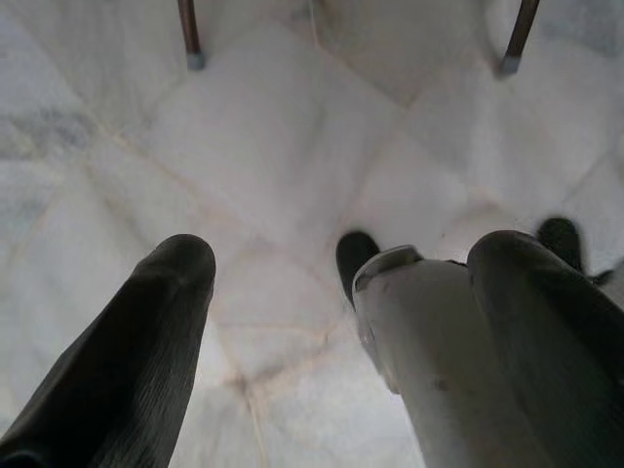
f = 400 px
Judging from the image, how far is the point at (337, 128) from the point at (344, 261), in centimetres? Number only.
19.8
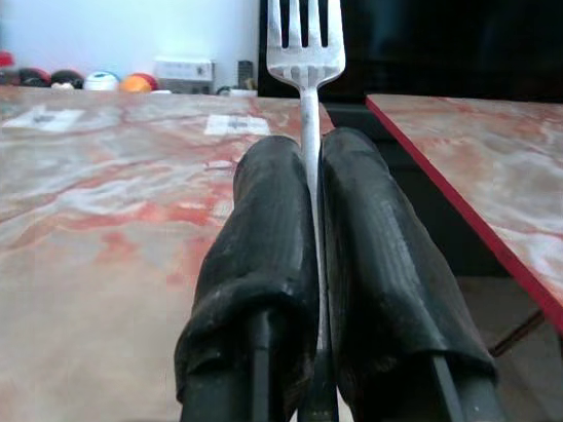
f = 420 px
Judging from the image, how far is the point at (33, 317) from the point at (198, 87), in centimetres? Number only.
109.2
